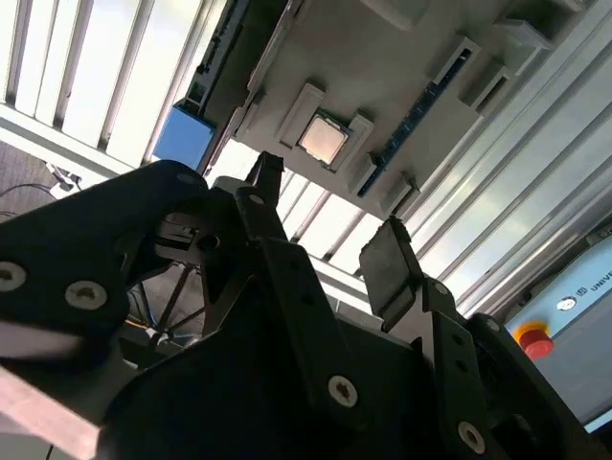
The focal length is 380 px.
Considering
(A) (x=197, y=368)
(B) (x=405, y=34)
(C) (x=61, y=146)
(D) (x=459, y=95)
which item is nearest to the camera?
(A) (x=197, y=368)

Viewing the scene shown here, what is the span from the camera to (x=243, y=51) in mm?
156

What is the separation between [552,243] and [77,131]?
18.50 inches

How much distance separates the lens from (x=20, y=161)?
1.26 m

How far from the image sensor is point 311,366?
6.6cm

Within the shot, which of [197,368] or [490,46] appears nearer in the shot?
[197,368]

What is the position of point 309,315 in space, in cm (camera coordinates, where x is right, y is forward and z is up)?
(0.1, 7.6, -1.7)

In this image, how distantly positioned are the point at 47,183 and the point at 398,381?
1.53 m

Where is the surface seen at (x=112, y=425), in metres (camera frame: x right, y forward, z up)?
(-0.027, 0.053, -0.028)

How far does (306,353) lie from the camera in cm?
6.8

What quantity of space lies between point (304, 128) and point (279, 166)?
0.586ft

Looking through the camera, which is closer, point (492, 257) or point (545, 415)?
point (545, 415)

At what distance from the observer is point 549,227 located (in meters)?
0.38

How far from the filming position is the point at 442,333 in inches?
3.67

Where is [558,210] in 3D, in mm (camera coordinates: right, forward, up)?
(245, 365, 19)

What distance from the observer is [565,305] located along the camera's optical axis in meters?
0.38

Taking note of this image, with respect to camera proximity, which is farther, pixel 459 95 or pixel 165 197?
pixel 459 95

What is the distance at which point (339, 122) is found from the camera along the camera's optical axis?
0.32 meters

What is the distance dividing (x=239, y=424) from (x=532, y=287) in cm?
43.6

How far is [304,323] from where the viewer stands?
7.4 cm

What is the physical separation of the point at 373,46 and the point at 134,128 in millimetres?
213

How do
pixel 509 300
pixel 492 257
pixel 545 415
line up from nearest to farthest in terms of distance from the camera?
pixel 545 415 < pixel 492 257 < pixel 509 300

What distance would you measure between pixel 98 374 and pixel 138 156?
32.1 centimetres
